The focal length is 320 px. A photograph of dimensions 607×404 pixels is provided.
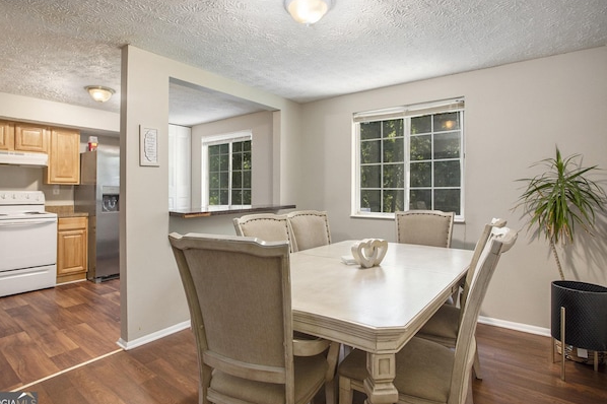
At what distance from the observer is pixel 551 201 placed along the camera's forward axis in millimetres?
2485

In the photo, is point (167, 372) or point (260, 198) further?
point (260, 198)

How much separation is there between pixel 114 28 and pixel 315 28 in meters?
1.43

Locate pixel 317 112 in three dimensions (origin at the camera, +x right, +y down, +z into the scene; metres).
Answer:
(0.17, -1.16, 4.13)

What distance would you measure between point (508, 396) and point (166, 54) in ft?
11.3

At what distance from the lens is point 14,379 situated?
80.5 inches

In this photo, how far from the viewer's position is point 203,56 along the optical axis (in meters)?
2.73

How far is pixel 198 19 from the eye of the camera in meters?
2.12

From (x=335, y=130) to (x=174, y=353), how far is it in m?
2.89

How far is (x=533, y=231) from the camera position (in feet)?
9.33

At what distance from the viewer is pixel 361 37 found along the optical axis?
238cm

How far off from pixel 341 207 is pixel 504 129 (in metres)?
1.84

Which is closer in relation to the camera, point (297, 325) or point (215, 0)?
point (297, 325)

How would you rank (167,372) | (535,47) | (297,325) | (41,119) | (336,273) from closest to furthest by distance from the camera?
(297,325) → (336,273) → (167,372) → (535,47) → (41,119)

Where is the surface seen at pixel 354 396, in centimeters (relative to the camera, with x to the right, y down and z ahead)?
(31, 118, 197)

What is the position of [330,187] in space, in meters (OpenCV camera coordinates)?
(0.33, -0.19, 4.01)

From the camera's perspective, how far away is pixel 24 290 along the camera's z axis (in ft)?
12.4

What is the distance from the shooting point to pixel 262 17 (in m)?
2.10

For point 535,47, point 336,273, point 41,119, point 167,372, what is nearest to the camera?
point 336,273

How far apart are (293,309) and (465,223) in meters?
2.53

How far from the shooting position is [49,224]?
401cm

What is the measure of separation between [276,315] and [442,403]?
70 centimetres

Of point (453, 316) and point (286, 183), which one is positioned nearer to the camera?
point (453, 316)
